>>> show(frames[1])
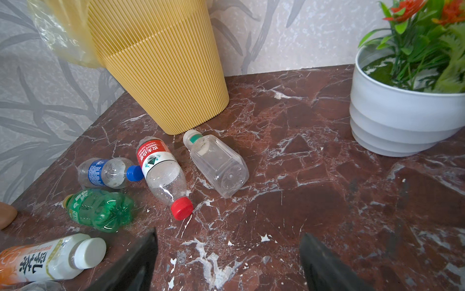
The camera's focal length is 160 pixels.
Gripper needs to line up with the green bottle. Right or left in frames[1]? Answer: left
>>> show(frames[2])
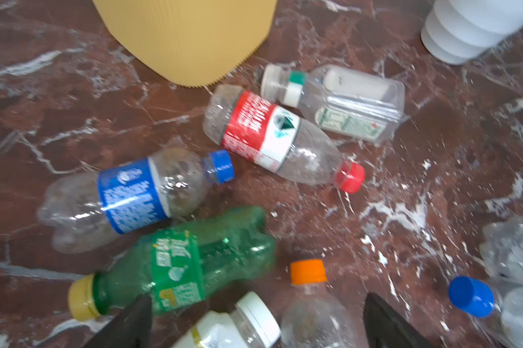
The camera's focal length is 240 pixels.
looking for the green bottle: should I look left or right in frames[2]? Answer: left
